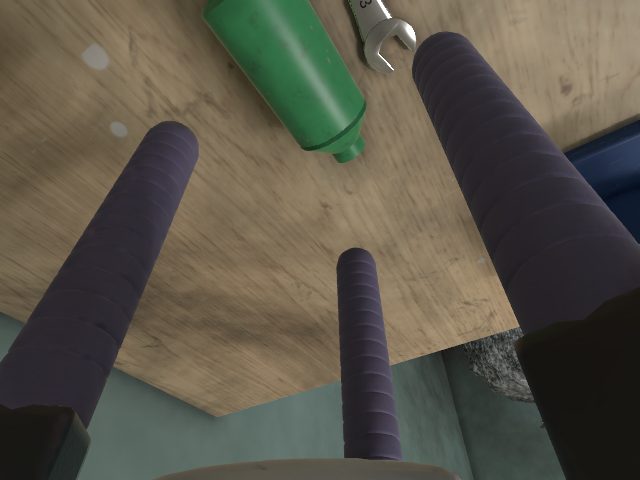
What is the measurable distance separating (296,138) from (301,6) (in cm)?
6.7

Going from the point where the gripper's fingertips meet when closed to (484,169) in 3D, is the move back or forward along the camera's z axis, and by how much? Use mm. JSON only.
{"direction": "back", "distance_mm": 75}

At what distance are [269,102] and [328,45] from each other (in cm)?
4.2

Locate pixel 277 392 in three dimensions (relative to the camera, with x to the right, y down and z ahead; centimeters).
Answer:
(-5.9, 21.2, 53.6)

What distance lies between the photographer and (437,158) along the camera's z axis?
0.913 feet

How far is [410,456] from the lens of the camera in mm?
1188

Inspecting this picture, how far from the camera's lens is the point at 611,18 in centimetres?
21.6

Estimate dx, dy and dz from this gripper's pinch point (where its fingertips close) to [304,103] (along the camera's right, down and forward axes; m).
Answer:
(-0.009, -0.043, 0.063)

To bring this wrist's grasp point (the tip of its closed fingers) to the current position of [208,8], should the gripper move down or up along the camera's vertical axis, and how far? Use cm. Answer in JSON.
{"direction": "up", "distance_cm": 7.8}

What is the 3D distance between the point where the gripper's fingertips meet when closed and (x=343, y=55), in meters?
0.12

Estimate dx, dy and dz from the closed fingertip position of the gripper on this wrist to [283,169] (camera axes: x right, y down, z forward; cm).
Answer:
(-2.7, -2.4, 14.6)

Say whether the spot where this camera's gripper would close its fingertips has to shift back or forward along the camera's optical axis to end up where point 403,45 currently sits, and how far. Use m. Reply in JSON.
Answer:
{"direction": "forward", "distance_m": 0.087}

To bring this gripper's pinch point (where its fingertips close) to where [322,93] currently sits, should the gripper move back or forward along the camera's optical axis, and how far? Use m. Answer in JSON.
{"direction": "forward", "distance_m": 0.061}

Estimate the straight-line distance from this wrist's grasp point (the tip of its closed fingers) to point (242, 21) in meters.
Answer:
0.09

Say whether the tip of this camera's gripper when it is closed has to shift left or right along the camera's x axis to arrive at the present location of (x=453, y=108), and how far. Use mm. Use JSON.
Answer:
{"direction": "right", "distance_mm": 26}

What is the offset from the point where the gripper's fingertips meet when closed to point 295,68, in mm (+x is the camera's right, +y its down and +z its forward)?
(-13, -56, 51)

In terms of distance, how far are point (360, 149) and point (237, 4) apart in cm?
10.4

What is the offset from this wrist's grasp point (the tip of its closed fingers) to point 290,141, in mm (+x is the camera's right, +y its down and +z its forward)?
(-21, -40, 130)

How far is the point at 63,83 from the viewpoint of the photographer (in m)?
0.24

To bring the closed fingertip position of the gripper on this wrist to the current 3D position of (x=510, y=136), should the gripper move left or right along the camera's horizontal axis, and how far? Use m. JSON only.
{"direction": "right", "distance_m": 0.031}
